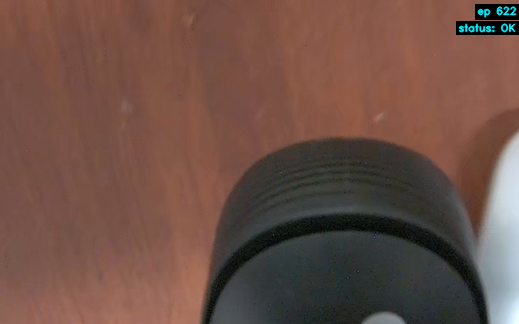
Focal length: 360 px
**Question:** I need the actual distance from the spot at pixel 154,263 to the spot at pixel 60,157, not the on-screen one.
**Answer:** 2.6 inches.

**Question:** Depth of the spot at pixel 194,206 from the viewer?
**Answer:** 6.7 inches.

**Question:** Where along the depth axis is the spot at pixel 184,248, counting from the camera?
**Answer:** 6.8 inches.

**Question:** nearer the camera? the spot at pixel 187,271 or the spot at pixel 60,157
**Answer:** The spot at pixel 187,271.

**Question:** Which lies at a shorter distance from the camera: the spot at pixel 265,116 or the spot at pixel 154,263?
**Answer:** The spot at pixel 265,116.

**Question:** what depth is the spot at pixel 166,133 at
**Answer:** 6.9 inches.

